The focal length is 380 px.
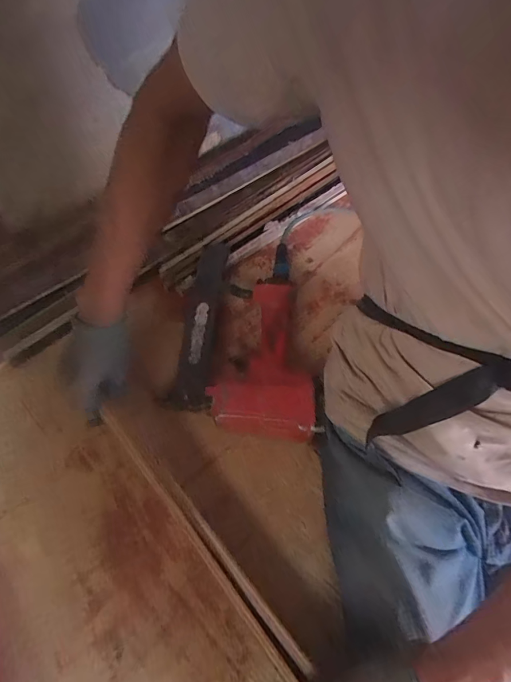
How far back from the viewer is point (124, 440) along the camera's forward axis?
51.5 cm

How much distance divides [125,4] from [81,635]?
0.790m

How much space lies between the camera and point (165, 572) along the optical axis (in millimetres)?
468

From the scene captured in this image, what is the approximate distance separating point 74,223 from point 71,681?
702mm

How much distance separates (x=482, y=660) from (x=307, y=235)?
65.4 cm

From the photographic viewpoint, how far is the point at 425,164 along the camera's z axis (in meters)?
0.236

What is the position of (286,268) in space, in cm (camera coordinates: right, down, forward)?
(5.5, -13.0, 68.8)

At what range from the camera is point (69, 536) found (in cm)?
47.6

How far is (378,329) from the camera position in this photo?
418mm

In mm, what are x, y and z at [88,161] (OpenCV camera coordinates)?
(-301, -323, 677)

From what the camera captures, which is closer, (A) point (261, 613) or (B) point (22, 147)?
(A) point (261, 613)

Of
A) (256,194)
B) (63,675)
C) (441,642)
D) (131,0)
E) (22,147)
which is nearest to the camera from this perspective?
(441,642)

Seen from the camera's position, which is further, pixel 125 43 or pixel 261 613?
pixel 125 43

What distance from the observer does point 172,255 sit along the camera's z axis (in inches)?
26.64

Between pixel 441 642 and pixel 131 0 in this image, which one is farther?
pixel 131 0

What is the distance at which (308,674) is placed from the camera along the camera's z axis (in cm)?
39.3

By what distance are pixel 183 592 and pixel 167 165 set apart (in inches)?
19.57

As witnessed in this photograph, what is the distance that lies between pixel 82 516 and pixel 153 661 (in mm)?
185

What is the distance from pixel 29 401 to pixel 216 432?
0.926 ft

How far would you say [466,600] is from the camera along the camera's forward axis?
420 mm

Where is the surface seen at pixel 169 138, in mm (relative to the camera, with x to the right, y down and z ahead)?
(-84, -197, 370)

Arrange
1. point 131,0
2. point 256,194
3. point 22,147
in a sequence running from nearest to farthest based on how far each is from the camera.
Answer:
1. point 131,0
2. point 22,147
3. point 256,194

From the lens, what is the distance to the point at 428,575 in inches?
15.96
